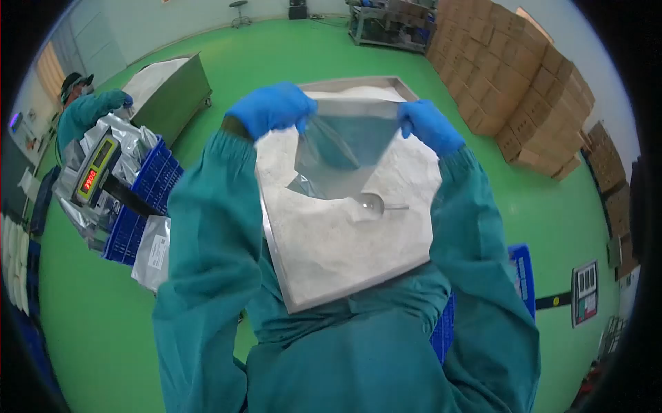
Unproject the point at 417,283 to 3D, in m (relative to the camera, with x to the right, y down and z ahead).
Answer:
(0.256, 0.197, 0.507)

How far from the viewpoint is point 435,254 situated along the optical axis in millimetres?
302

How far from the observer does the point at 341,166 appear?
0.363 m

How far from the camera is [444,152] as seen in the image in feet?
0.888

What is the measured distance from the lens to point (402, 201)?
654 mm

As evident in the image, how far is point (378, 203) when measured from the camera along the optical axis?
663 mm

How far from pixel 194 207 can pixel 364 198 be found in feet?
1.789

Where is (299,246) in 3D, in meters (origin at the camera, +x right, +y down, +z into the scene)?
(-0.060, 0.094, 0.553)

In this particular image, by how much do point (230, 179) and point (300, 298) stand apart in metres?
0.402

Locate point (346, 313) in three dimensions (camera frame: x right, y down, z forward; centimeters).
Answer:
(6.2, 26.3, 49.3)

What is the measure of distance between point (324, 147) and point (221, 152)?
0.595ft

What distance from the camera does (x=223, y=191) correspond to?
0.655 ft

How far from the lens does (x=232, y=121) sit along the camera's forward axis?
0.195 metres

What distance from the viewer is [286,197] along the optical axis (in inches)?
24.09

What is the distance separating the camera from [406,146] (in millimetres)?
617
